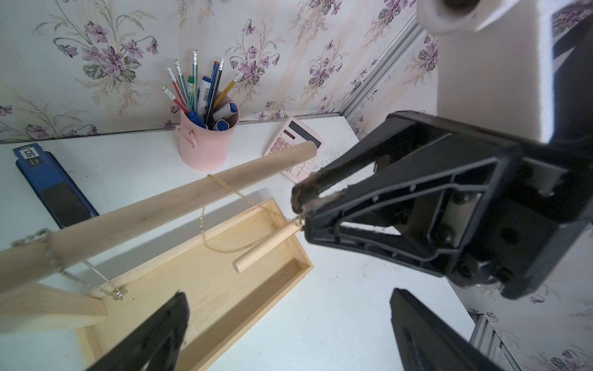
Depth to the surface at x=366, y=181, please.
93 mm
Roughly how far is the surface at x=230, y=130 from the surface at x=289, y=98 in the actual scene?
293 mm
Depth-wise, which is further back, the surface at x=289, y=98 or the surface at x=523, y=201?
the surface at x=289, y=98
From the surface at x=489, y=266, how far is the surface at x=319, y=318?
353 mm
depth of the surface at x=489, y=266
98 mm
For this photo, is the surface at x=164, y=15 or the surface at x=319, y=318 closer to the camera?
the surface at x=164, y=15
